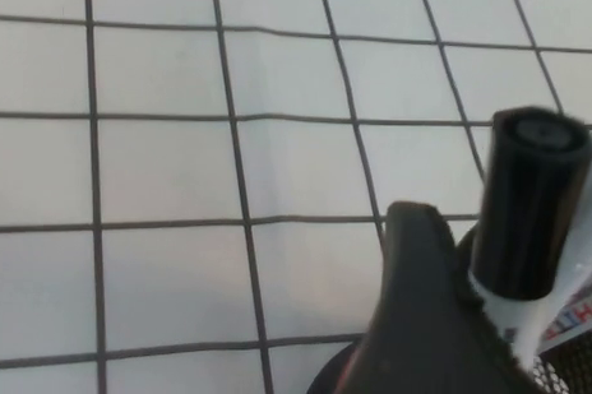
Could you estimate how far the black-capped marker at pixel (x=527, y=203) is from the camera in cm? Answer in a sentence.
Answer: The estimated depth of the black-capped marker at pixel (x=527, y=203) from the camera is 12.2 cm.
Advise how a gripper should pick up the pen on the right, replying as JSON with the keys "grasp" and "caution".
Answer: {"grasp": "close gently around the sides and lift straight up", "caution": "avoid pulling the cap off"}
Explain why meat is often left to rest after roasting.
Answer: Resting lets the juices settle back through the meat, so it stays moist when sliced.
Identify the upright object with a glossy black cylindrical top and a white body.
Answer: It is a marker pen with its cap on.
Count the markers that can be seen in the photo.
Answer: One marker
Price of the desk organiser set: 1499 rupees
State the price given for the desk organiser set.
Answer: 1499 rupees
